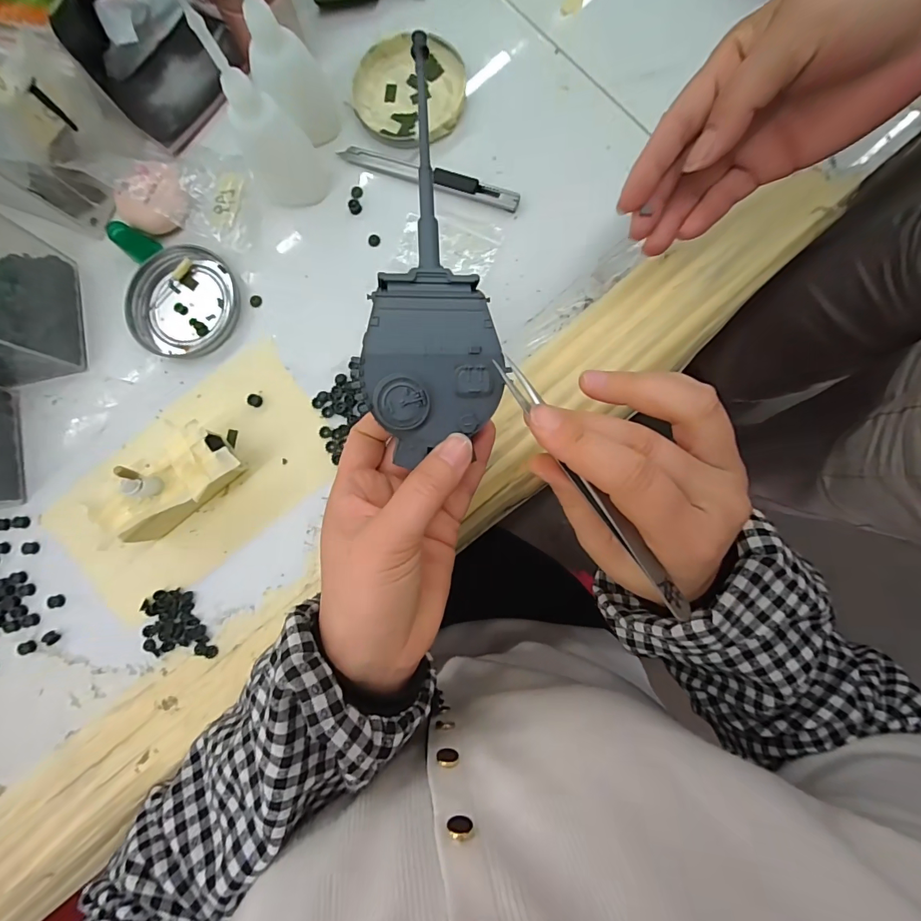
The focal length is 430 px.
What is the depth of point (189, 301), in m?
0.30
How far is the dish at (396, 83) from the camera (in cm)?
30.6
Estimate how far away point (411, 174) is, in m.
0.29
